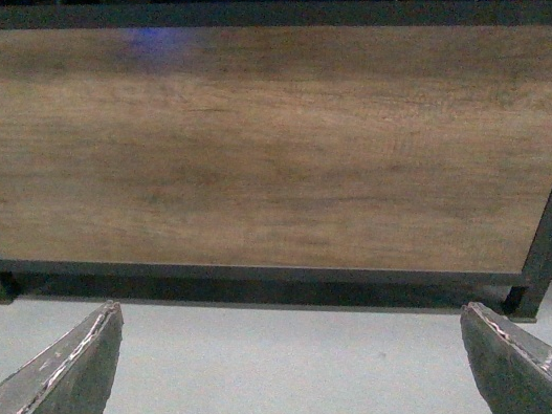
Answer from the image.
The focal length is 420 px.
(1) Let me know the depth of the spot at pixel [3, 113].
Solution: 611 mm
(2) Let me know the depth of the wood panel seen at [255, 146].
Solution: 636 mm
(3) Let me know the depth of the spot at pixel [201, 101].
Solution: 603 mm
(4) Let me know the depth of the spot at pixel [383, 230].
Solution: 711 mm
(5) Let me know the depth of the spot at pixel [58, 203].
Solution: 691 mm
